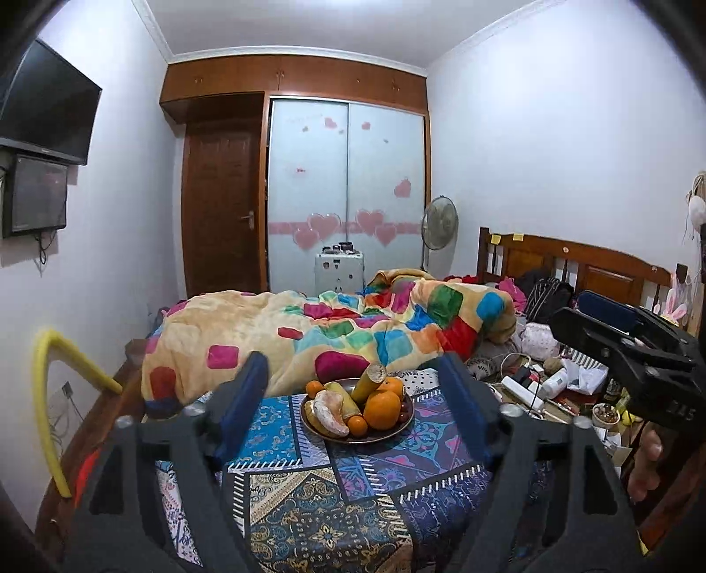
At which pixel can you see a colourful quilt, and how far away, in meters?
[336,331], 0.905 meters

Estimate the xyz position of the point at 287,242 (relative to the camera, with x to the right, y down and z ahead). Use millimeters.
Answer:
(-547, -346, 2195)

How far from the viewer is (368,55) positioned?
6.259 ft

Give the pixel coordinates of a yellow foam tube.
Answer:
[39, 396]

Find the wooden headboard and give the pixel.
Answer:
(574, 260)

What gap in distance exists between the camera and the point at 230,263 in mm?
2606

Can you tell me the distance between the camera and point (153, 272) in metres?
1.858

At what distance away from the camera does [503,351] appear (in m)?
0.860

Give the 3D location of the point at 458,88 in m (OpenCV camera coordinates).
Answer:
(0.894, -1.672, 1.740)

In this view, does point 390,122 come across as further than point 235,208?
No

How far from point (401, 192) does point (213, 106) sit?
199.1 centimetres

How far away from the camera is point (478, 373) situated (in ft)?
2.663

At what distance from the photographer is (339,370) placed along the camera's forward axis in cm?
66.2

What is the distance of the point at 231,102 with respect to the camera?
1.860m

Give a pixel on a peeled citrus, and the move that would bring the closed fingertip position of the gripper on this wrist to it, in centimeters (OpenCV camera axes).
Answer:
(330, 412), offset (-3.4, 15.5, 23.8)

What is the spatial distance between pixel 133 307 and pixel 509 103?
2968 mm

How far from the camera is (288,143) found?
2014 millimetres

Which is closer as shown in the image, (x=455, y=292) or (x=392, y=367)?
(x=392, y=367)

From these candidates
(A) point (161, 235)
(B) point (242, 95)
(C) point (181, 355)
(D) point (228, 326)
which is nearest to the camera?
(C) point (181, 355)

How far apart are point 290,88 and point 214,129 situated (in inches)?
40.03

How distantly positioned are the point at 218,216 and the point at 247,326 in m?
2.089
